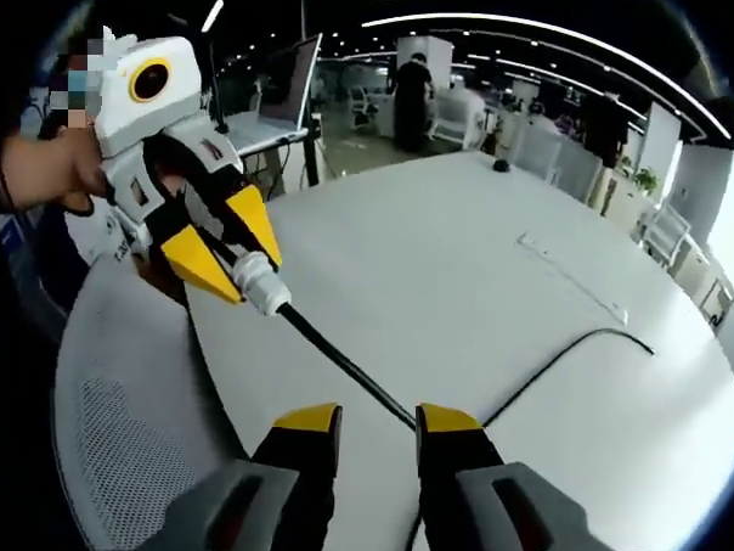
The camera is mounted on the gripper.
sensor-to-surface at (x=445, y=101) distance ... 210.9 centimeters.
sensor-to-surface at (x=427, y=82) distance ... 244.9 centimeters.
sensor-to-surface at (x=286, y=138) distance ... 46.7 centimeters.
sensor-to-surface at (x=517, y=170) distance ... 85.6 centimeters.
sensor-to-surface at (x=163, y=302) distance ... 28.0 centimeters.
